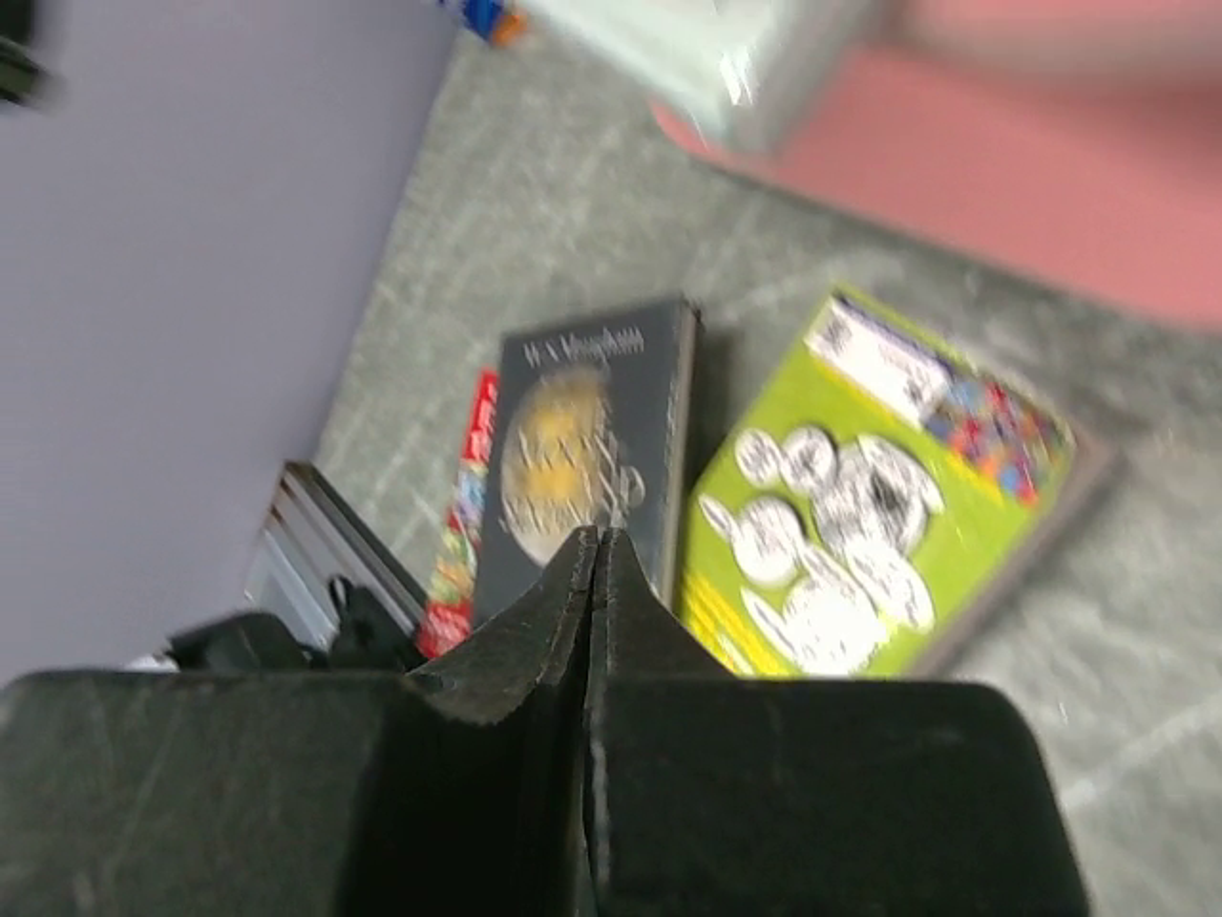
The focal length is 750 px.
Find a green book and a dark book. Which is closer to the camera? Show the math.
Green book: at (884, 491), depth ≈ 29.7 cm
Dark book: at (596, 390), depth ≈ 40.1 cm
Comparison: 29.7 < 40.1
Closer to the camera: green book
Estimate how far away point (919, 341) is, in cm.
29.6
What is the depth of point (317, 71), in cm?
60.5
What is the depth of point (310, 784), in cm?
3.1
